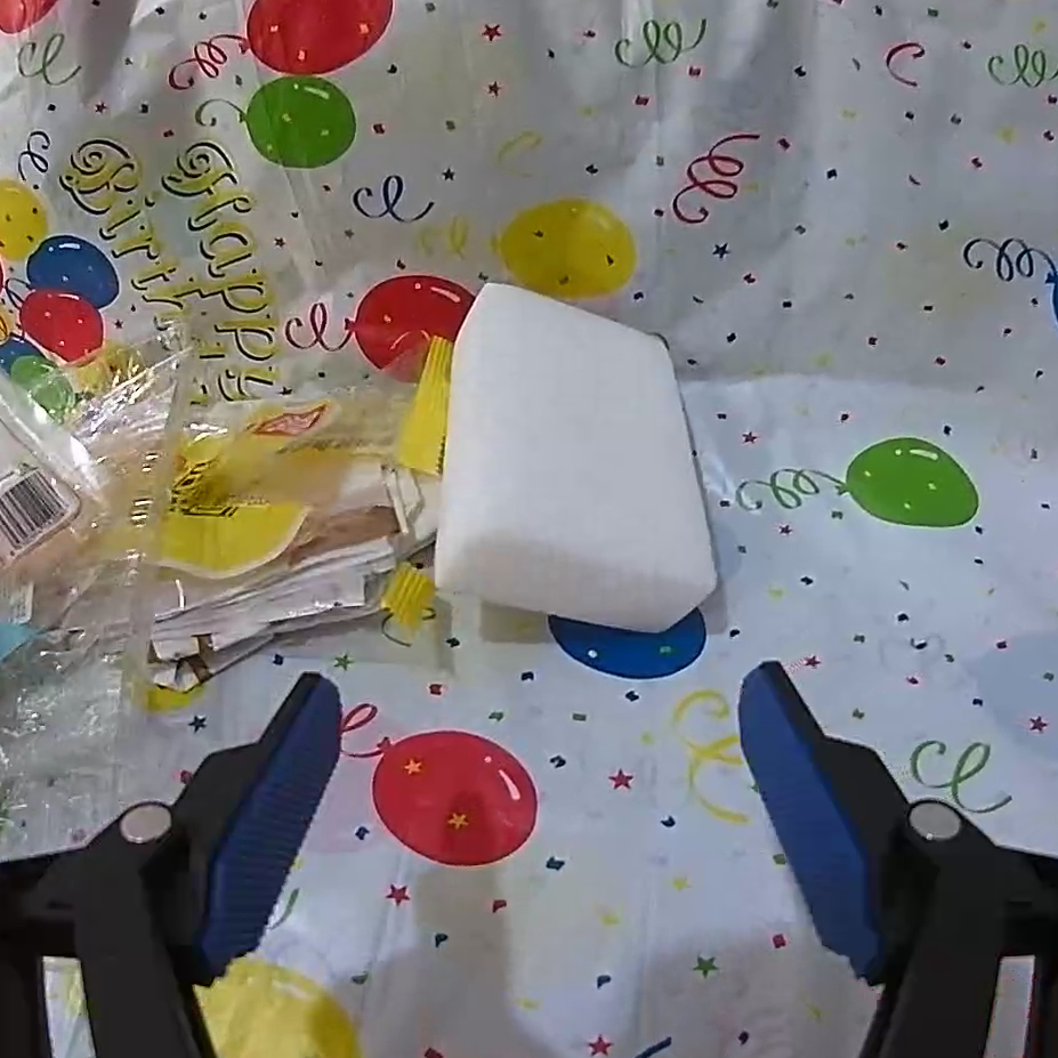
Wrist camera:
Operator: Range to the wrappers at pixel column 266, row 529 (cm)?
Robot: About 20.2 centimeters.
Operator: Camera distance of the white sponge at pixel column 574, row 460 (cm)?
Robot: About 19.1 centimeters.
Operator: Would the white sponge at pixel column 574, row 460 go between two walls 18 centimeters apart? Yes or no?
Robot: Yes
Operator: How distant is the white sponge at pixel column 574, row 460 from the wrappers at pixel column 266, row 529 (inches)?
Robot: 3.7 inches or so.
